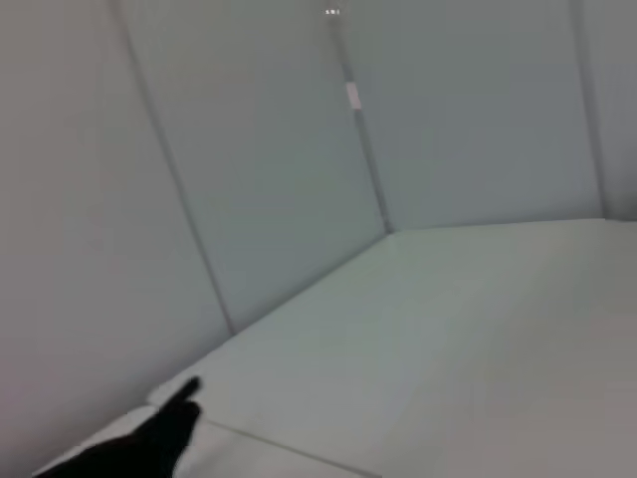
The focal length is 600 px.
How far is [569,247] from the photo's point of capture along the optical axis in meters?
0.844

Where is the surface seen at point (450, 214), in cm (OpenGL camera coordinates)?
(22.7, 4.7, -108.6)

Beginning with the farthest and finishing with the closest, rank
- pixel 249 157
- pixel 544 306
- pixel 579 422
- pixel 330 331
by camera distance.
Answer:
pixel 249 157, pixel 330 331, pixel 544 306, pixel 579 422

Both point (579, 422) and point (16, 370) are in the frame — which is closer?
point (579, 422)

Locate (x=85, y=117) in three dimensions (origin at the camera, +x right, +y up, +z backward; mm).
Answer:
(-314, 163, -799)

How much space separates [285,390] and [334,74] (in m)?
0.599

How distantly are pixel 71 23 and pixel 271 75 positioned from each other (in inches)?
12.31

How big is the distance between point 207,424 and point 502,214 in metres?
0.599

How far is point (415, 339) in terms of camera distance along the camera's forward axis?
2.379 feet

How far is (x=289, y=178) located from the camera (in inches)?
40.09

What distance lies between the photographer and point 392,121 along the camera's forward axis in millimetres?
1076

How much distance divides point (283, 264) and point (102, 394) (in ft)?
1.134

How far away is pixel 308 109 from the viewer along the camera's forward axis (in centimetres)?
103.7

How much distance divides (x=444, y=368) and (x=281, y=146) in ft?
1.668

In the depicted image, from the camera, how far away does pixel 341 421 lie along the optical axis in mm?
604

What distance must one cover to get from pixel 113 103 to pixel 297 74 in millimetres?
322

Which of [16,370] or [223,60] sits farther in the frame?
[223,60]

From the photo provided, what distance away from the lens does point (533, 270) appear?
0.808 meters

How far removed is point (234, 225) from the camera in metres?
0.953

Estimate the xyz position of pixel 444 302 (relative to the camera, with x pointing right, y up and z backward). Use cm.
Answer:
(15.9, -8.2, -80.0)

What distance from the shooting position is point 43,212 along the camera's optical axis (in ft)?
2.532

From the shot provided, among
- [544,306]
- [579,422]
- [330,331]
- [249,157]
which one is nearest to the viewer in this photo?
[579,422]

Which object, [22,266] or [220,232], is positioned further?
[220,232]
